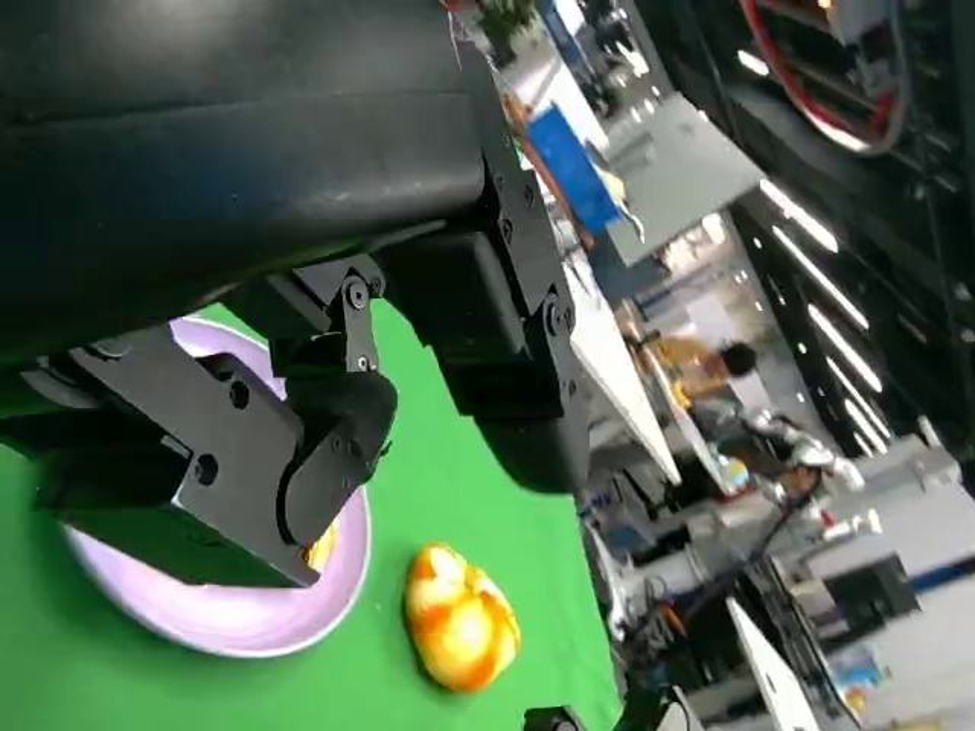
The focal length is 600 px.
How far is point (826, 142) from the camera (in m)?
5.070
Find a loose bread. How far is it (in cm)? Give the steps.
Pixel: (460, 617)
Edge pixels: (408, 576), (503, 671)
Size in the image = sqrt((503 - 408)**2 + (671 - 576)**2) = 134 px
True size ~ 9.2 cm
Distance from the camera = focal length * true size / size in the image = 600 * 9.2 / 134 = 41.2 cm
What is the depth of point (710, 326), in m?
5.426
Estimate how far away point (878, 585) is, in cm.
275.6
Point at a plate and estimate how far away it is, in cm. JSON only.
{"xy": [230, 625], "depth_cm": 29.3}
